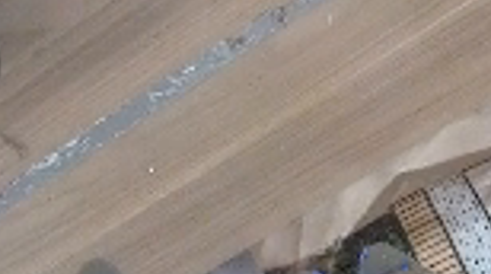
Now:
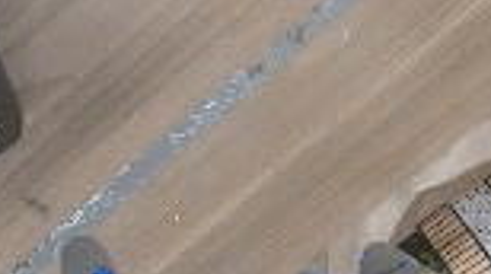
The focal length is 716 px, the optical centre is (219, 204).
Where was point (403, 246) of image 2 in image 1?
[377, 228]
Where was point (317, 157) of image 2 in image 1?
[295, 129]
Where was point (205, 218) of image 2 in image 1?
[180, 173]
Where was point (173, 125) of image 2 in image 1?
[152, 84]
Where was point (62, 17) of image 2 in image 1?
out of view
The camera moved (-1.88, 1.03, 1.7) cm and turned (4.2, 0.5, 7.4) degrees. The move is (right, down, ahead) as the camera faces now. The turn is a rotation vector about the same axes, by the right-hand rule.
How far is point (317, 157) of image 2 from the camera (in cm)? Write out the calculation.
In image 1: (295, 129)
Lens distortion: small, but non-square pixels can throw off triangulation
Depth by eye ≈ 42.8 cm
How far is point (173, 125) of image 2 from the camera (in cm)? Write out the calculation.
In image 1: (152, 84)
Lens distortion: small, but non-square pixels can throw off triangulation
Depth by eye ≈ 32.2 cm
